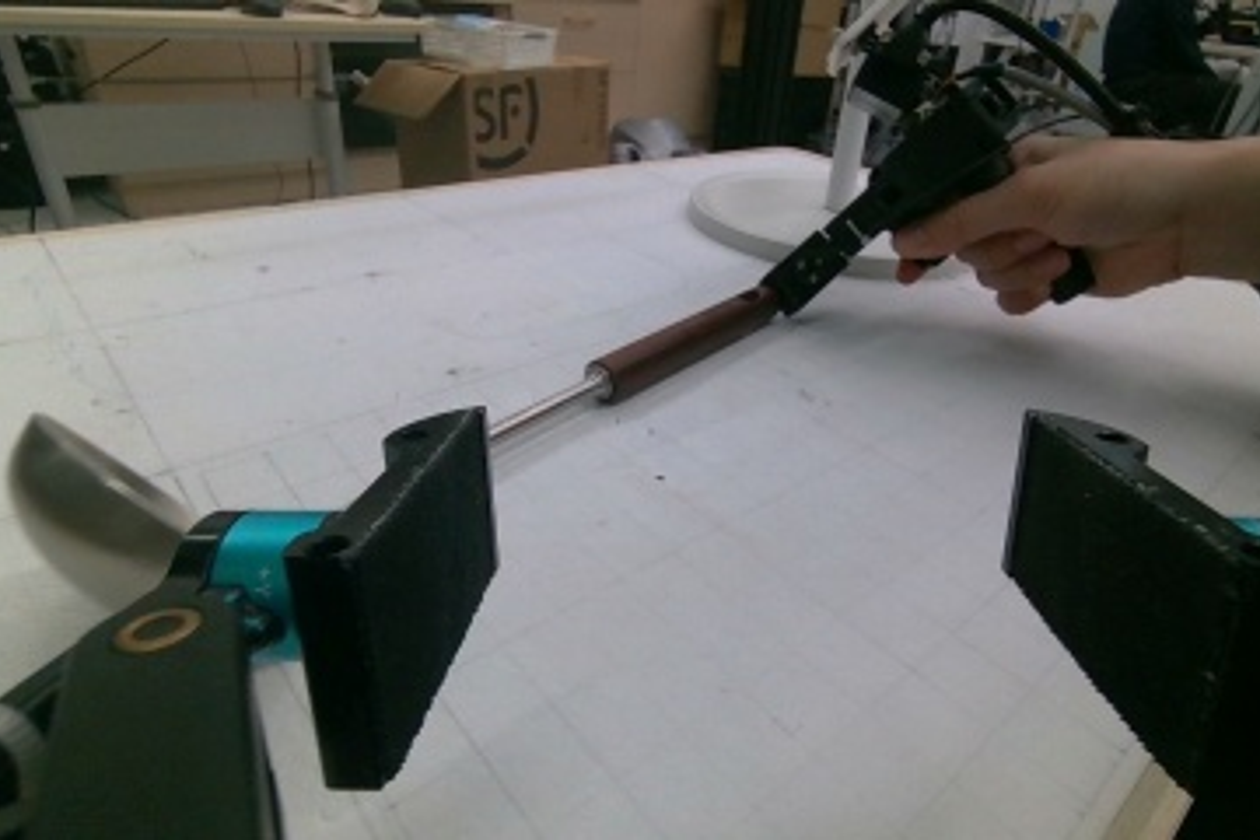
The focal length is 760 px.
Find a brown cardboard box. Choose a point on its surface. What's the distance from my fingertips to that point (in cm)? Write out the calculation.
Where the fingertips would meet: pixel (744, 470), depth: about 11.4 cm
Brown cardboard box: pixel (491, 124), depth: about 177.4 cm
Ahead = object depth - fingertip depth = 177.4 - 11.4 = 166.0 cm
Right of the fingertips: about -44.9 cm
Down from the fingertips: about -70.0 cm
Total distance = sqrt(ahead^2 + right^2 + down^2) = sqrt(166.0^2 + (-44.9)^2 + (-70.0)^2) = 185.7 cm
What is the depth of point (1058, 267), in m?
0.347
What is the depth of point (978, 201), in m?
0.336
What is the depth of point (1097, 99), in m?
0.336
